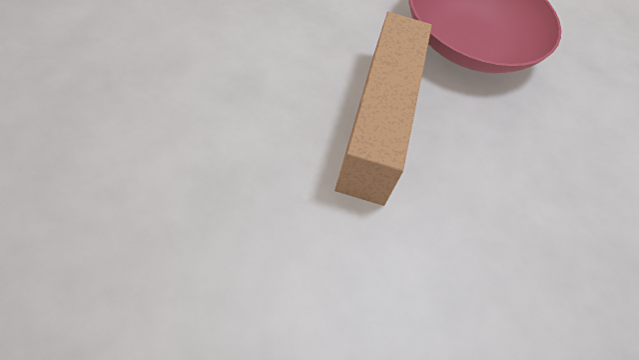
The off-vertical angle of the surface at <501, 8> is 52 deg.
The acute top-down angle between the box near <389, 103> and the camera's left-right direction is 75 deg.
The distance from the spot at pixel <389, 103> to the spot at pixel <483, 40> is 22 cm.
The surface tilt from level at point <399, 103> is 0 deg.
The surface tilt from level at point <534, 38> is 46 deg.
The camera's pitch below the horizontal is 57 deg.
